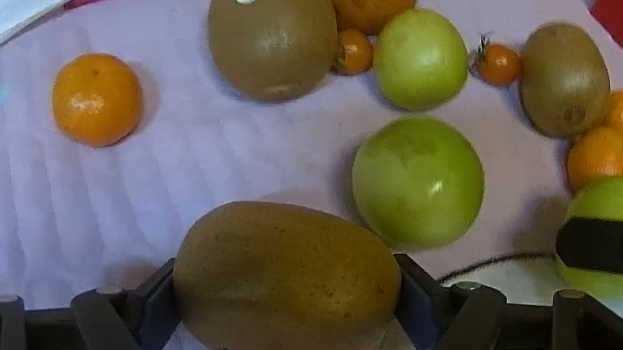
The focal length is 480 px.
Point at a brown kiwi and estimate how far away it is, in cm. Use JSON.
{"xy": [286, 286], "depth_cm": 11.3}
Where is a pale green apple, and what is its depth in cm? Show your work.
Location: (420, 59)
Opposite edges: (403, 12), (435, 108)
Size in the image = √((435 − 403)² + (108 − 12)²) = 101 px
Actual size ≈ 4.7 cm
Distance = focal length × actual size / size in the image = 480 × 4.7 / 101 = 22.3 cm
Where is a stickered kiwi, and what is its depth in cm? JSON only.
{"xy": [273, 31], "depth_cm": 19.5}
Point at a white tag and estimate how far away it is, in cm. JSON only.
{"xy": [20, 8], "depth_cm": 21.2}
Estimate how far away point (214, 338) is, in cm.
11.9
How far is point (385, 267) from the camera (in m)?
0.123
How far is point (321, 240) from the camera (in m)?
0.120
